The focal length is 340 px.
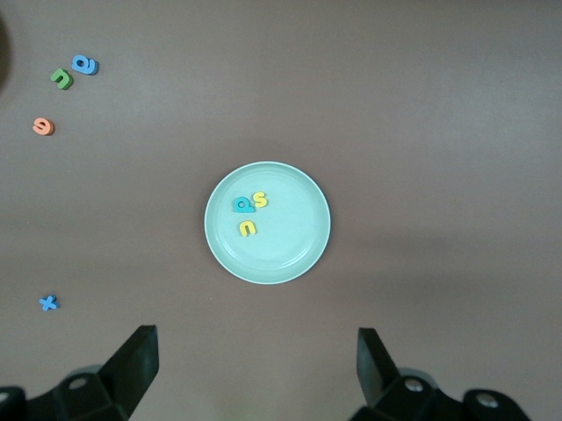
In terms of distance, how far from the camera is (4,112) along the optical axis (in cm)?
52.8

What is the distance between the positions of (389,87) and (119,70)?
41.7 centimetres

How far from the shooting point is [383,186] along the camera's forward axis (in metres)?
0.551

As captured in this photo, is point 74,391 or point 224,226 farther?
point 224,226

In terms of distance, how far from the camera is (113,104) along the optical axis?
527mm

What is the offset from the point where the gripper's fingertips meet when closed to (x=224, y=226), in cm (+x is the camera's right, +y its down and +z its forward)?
(-8.5, -3.6, 39.0)

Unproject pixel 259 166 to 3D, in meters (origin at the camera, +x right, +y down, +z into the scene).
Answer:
(-0.037, -0.071, 0.527)

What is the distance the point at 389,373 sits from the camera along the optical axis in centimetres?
11.4

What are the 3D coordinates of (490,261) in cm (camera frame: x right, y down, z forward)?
(35.3, 8.5, 57.4)

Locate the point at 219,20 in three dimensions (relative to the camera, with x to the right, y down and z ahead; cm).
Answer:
(-9.6, -28.8, 50.7)

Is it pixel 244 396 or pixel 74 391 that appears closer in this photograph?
pixel 74 391

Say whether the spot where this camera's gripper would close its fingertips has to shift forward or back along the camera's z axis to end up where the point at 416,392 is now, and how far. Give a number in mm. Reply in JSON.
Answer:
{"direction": "back", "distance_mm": 63}

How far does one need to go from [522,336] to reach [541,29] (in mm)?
507

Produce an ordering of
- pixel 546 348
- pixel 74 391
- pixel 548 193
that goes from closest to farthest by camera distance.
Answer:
pixel 74 391, pixel 548 193, pixel 546 348

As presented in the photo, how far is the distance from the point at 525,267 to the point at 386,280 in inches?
9.41

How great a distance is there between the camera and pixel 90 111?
529mm

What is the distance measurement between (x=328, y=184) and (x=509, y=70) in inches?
12.95

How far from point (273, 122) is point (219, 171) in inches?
4.59

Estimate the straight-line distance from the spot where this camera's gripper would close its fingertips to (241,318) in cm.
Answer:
45.1

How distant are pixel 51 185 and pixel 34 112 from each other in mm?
115

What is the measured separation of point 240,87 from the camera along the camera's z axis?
0.524m

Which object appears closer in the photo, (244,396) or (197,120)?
(197,120)

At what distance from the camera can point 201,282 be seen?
58.0cm

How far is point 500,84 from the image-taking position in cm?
52.4

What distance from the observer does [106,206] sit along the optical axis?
1.823ft

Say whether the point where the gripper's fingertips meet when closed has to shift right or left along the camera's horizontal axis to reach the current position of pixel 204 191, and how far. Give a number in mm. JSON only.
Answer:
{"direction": "left", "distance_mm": 117}

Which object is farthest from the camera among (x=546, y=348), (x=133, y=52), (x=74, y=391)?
(x=546, y=348)
